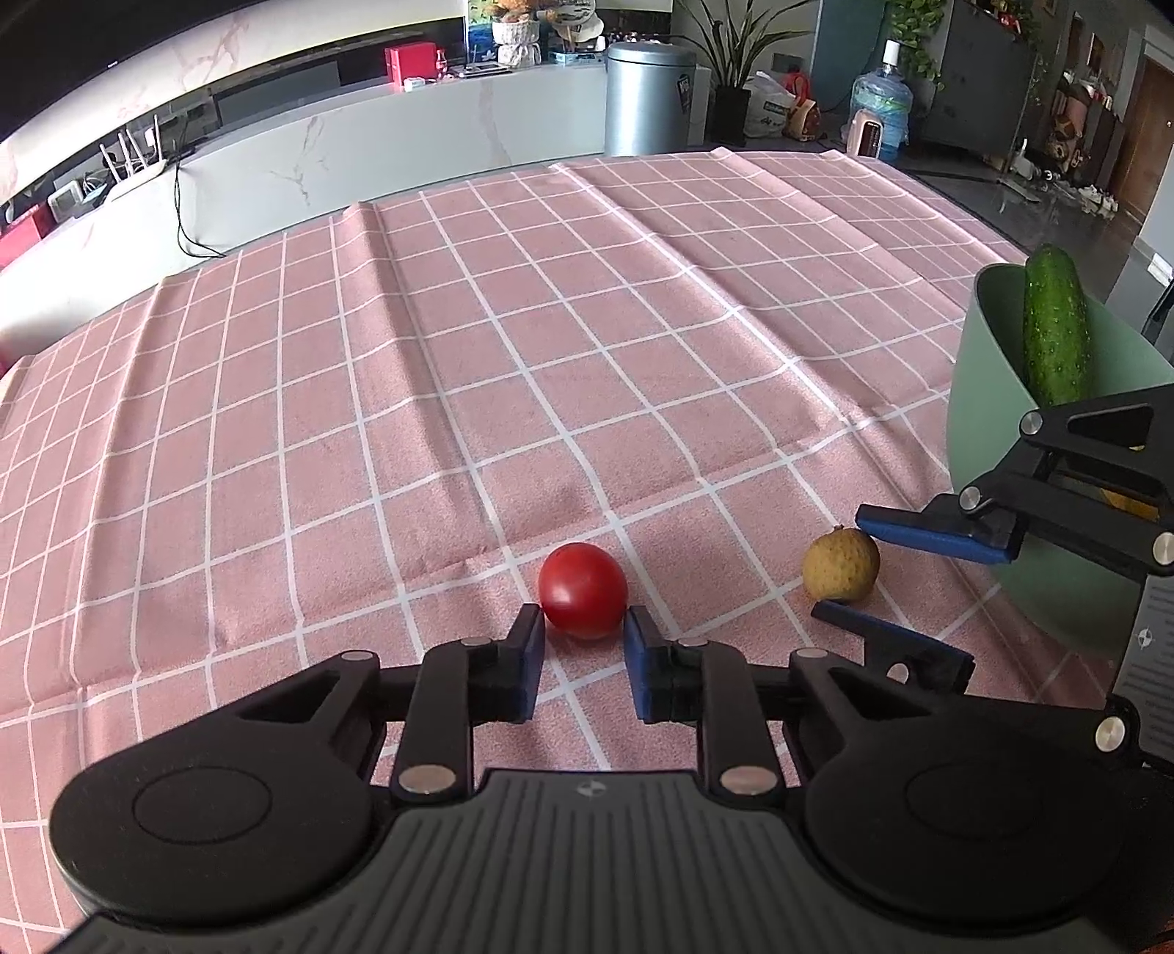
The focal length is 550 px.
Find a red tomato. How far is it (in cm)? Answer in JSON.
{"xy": [580, 581], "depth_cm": 15.4}
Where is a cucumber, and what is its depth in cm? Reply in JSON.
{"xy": [1049, 359], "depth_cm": 16.5}
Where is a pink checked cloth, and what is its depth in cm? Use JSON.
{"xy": [344, 435], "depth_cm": 21.7}
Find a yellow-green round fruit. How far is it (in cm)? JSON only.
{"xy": [841, 564], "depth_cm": 15.9}
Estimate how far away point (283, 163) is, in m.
1.09
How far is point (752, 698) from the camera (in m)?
0.08
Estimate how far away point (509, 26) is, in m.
1.17
